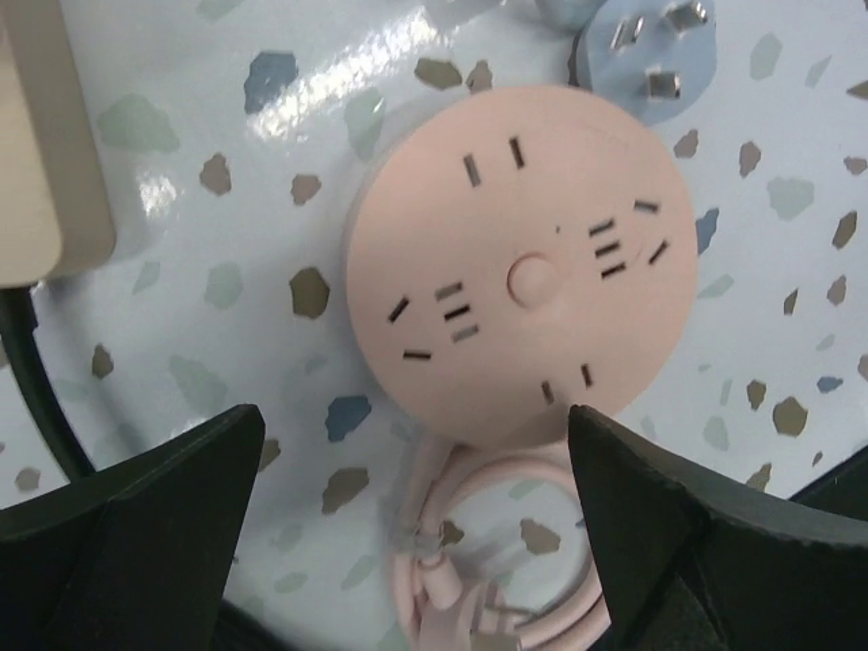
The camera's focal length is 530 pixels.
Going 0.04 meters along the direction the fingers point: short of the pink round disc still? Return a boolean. False
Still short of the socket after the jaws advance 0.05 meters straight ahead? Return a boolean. False
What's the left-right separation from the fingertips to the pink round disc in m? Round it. Right: 0.03 meters.
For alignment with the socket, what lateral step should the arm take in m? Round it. Left: 0.08 meters.
